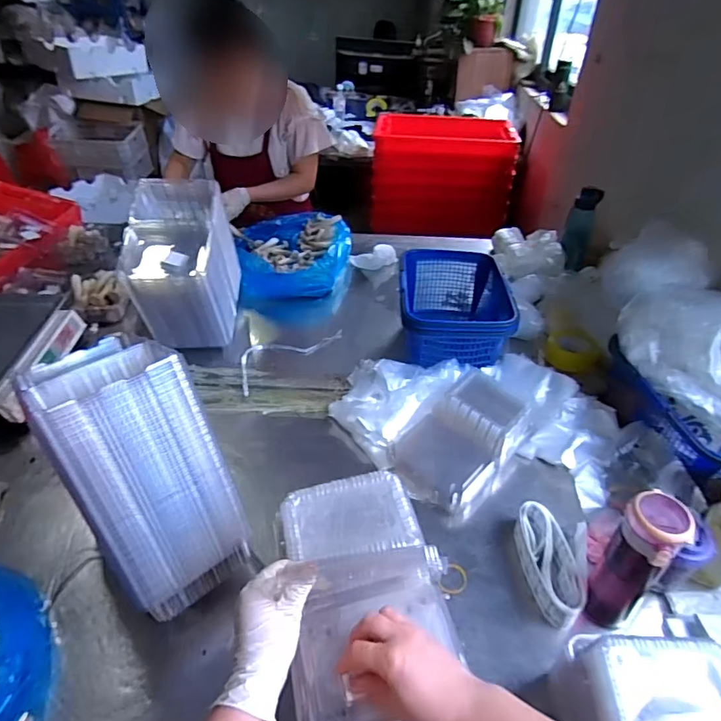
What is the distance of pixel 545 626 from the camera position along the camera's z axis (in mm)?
677

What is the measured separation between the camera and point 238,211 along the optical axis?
140.5 cm

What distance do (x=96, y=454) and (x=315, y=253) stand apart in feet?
3.194

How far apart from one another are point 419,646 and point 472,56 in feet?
8.879

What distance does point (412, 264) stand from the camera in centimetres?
117.9

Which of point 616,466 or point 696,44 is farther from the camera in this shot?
point 696,44

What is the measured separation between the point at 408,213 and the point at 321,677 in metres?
1.883

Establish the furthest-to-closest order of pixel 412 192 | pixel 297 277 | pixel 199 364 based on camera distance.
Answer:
1. pixel 412 192
2. pixel 297 277
3. pixel 199 364

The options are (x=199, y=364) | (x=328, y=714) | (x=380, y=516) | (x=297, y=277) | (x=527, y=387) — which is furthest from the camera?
(x=297, y=277)

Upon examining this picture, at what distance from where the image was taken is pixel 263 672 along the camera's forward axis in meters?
0.432

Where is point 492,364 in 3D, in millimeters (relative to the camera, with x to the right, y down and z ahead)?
(276, 7, 1019)

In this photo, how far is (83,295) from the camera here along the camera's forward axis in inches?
46.32

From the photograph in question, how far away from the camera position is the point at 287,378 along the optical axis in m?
1.067

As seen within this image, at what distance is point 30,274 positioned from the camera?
1.294m

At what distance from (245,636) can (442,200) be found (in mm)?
1862

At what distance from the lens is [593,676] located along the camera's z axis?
1.719 feet

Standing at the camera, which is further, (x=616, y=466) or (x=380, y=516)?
(x=616, y=466)

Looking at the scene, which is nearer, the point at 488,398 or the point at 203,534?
the point at 203,534

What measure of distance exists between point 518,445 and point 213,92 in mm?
1234

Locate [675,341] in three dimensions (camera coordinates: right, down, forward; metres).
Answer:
(0.543, -0.034, 0.828)

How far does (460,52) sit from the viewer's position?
241.3 centimetres

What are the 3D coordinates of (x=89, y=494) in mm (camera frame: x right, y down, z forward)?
(-305, 151, 569)

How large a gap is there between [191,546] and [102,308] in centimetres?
74.5
